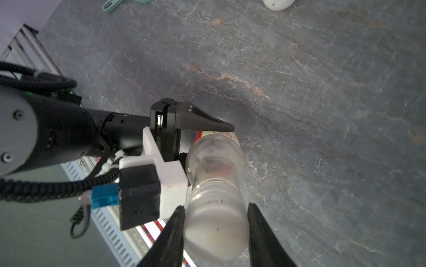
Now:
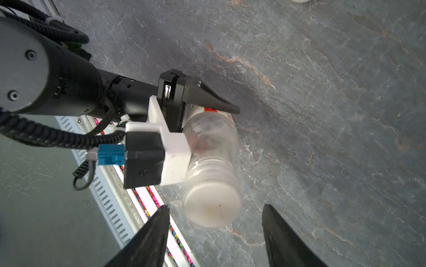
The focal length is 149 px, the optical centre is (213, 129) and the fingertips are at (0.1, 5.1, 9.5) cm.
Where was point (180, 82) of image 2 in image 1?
[171, 110]
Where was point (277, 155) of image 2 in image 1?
[283, 167]
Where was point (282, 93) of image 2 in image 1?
[277, 102]
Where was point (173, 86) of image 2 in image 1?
[165, 115]
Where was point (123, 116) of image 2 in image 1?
[118, 152]
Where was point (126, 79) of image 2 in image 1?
[119, 115]
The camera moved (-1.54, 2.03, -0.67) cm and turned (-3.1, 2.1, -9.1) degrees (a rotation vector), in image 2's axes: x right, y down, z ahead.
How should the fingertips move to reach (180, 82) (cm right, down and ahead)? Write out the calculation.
Match in image 1: (171, 110)
Lens distortion: small, but non-square pixels can throw off triangulation
Depth by eye ≈ 15.6 cm
Right of the camera ≈ -3.5 cm
Down from the camera ≈ -4.6 cm
From the fingertips = (right, down, depth) - fingertips = (-3.5, -4.6, 15.6) - (0.1, 5.1, 9.5) = (-3.6, -9.7, 6.1) cm
Between the fingers? no
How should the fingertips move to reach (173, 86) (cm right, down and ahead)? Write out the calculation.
Match in image 1: (165, 115)
Lens distortion: small, but non-square pixels can throw off triangulation
Depth by eye ≈ 16.4 cm
Right of the camera ≈ -4.4 cm
Down from the camera ≈ -4.5 cm
From the fingertips = (right, down, depth) - fingertips = (-4.4, -4.5, 16.4) - (0.1, 5.1, 9.5) = (-4.5, -9.6, 6.9) cm
Between the fingers? no
